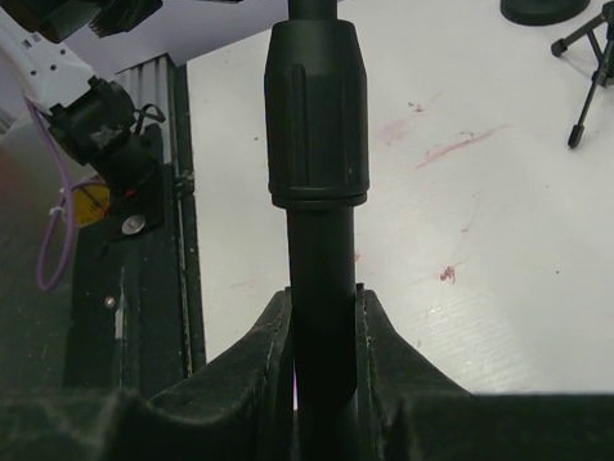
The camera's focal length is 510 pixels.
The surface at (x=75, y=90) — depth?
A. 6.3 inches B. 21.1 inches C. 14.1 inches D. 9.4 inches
B.

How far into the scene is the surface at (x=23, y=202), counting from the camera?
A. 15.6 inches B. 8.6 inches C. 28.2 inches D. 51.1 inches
C.

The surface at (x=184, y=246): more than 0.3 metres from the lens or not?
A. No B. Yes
B.

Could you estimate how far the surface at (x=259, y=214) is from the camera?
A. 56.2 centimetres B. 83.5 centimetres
A.

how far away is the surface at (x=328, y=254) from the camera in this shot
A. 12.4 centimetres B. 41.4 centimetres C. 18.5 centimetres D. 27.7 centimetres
A.

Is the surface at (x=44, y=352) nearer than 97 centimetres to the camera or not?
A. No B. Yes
B.

